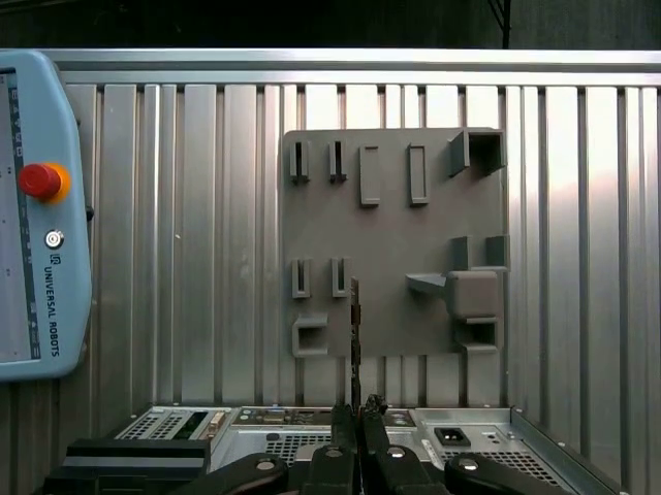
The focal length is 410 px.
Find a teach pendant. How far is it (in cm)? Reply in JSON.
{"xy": [32, 206], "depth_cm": 35.7}
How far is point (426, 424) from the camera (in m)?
0.374
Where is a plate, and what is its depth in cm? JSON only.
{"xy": [392, 206], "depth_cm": 39.1}
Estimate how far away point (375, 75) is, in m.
0.401
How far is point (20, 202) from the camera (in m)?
0.360
